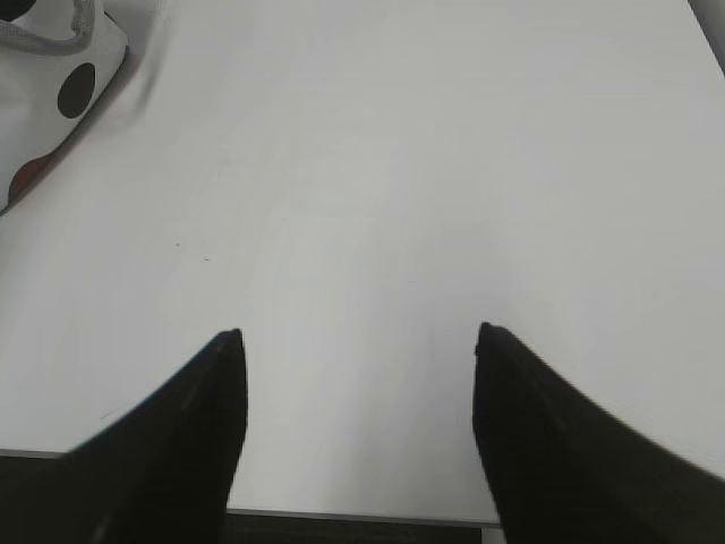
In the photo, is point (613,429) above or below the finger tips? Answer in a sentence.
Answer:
In the photo, point (613,429) is below the finger tips.
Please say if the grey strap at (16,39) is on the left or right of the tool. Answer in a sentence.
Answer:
The side of the gripper that the grey strap at (16,39) is on is the left.
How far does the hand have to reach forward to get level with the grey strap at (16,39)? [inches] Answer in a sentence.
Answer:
Projected onto the approach axis, the distance from the fingertips to the grey strap at (16,39) comes to 12.1in.
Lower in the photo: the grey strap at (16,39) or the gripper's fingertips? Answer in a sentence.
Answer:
In the photo, the gripper's fingertips appear lower than the grey strap at (16,39).
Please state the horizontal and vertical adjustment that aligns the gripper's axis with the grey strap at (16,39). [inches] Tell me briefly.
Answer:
It's 8.8in to the left and 1.9in up.
